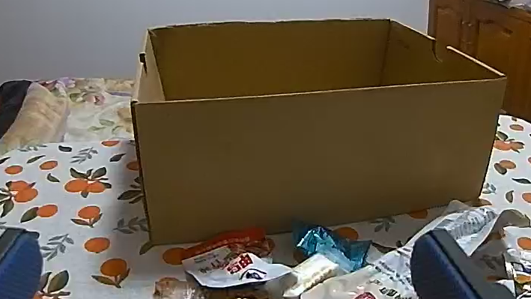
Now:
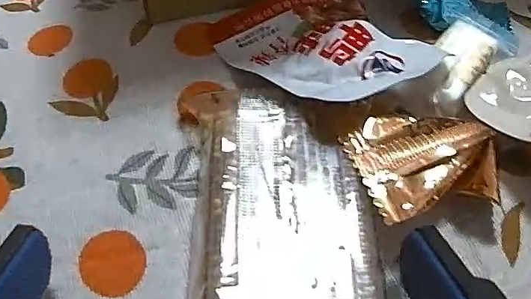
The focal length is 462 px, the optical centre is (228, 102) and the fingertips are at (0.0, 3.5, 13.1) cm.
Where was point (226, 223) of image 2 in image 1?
out of view
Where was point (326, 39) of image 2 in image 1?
[233, 261]
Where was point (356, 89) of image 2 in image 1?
[232, 285]
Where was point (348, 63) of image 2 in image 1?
[236, 273]
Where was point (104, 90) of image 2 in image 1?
[121, 274]
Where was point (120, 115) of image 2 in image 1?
[127, 287]
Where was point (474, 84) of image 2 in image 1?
[311, 288]
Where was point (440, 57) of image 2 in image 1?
[286, 273]
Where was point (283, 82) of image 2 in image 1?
[202, 280]
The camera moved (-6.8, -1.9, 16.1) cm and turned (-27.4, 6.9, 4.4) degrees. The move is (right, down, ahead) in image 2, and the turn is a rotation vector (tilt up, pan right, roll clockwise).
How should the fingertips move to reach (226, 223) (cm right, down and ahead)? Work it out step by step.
Same point in image 1: out of view, so can't triangulate
Depth ≈ 11.2 cm
Right of the camera = (x − centre x) × depth / focal length = (226 − 228) × 11.2 / 462 = 0.0 cm
Down from the camera = (y − centre y) × depth / focal length = (223 − 102) × 11.2 / 462 = 2.9 cm
From the fingertips = (right, down, depth) − fingertips = (0.0, 2.9, 11.2) − (0.0, 3.5, 13.1) = (0.0, -0.6, -1.9) cm
Between the fingers? yes
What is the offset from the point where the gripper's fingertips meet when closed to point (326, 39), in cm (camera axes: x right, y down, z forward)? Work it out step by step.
Same point in image 1: (233, 261)
Lens distortion: small
Corrected for the turn = (233, 261) rotated by (27.4, -6.9, -4.4) degrees = (180, 35)
Parallax in x = 180 − 326 = -146 px
Pixels from centre = 180 − 228 = -48 px
Depth = (focal length × move right − pixels from centre × move ahead) / parallax = (462 × (-6.8) − (-48) × 16.1) / (-146) = (-3141.6 − (-772.8)) / (-146) = -2368.8 / (-146) = 16.2 cm
Right of the camera = (x − centre x) × depth / focal length = (326 − 228) × 16.2 / 462 = 3.4 cm
Down from the camera = (y − centre y) × depth / focal length = (39 − 102) × 16.2 / 462 = -2.2 cm
From the fingertips = (right, down, depth) − fingertips = (3.4, -2.2, 16.2) − (0.0, 3.5, 13.1) = (3.4, -5.7, 3.1) cm
Between the fingers? no
